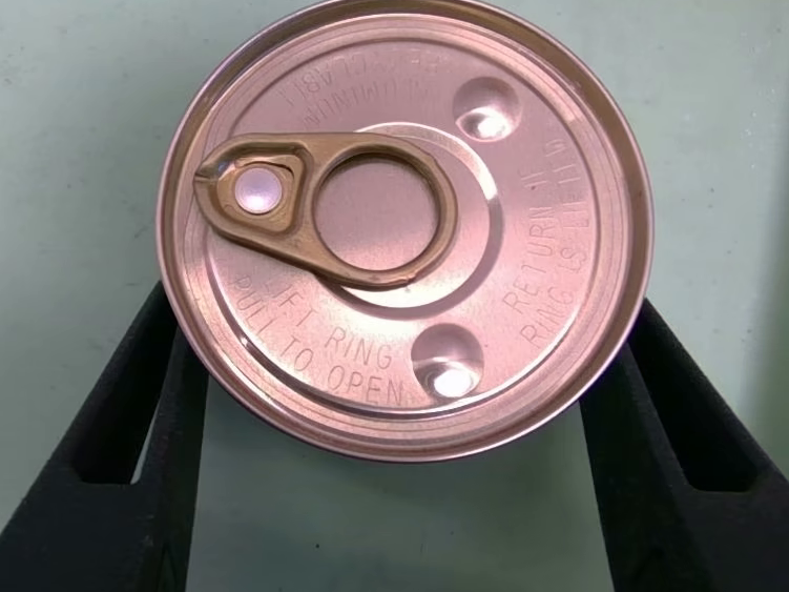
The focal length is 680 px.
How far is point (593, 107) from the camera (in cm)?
10.1
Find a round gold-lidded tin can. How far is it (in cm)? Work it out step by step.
Location: (406, 206)
Edges: (158, 226), (651, 226)
Apparent size = 651 - 158 = 493 px
Physical size ≈ 7.1 cm
Depth = focal length × physical size / apparent size = 680 × 7.1 / 493 = 9.8 cm
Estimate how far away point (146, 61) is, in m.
0.14
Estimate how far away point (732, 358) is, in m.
0.12
